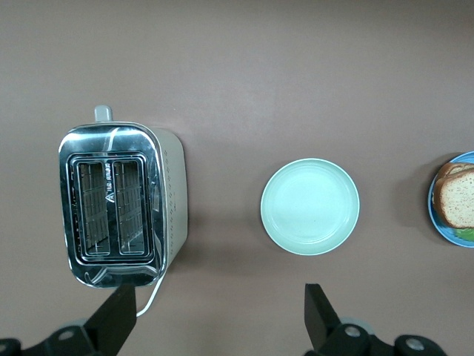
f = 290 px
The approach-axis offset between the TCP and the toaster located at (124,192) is 28.6cm.
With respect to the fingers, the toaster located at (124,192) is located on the left.
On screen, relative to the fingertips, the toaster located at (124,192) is higher.
